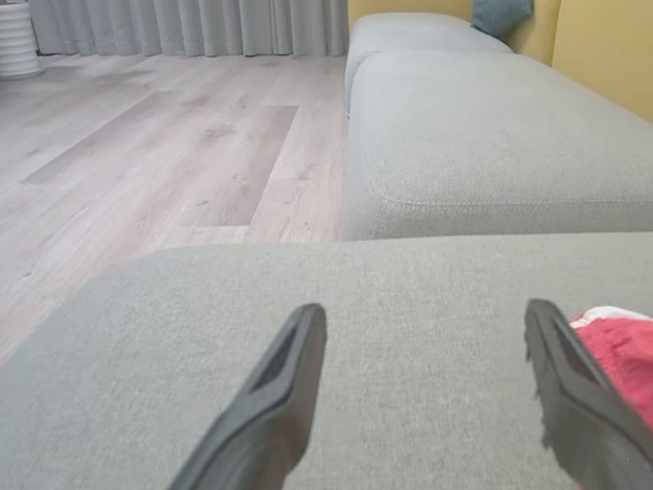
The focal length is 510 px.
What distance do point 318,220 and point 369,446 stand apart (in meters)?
1.126

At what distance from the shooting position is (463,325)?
1.079 feet

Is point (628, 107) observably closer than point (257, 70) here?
Yes

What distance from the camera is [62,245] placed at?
1.312 m

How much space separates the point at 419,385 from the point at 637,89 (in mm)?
1006

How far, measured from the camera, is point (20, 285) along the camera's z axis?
1160 millimetres

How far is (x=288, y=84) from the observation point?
286.2cm

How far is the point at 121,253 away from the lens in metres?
1.254

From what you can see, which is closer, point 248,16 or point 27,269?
point 27,269

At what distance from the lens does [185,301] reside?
401 millimetres

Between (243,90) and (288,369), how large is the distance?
278.2 cm

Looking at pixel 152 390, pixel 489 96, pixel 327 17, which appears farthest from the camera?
pixel 327 17

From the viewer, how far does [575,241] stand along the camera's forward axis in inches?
17.19

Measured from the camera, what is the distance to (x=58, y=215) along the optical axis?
1.463 m

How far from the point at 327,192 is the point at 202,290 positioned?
45.22 inches

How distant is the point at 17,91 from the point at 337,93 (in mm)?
1574

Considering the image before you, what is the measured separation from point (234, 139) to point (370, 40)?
610 millimetres

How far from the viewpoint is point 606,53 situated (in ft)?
3.729

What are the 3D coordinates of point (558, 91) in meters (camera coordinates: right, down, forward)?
(0.479, -0.323, 1.013)

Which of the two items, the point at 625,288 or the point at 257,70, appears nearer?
the point at 625,288

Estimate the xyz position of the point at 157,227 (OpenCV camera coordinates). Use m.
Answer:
(-0.412, -0.041, 1.371)

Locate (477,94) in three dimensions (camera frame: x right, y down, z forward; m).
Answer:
(0.287, -0.287, 0.955)

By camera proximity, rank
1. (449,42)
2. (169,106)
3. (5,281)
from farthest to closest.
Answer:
1. (169,106)
2. (449,42)
3. (5,281)
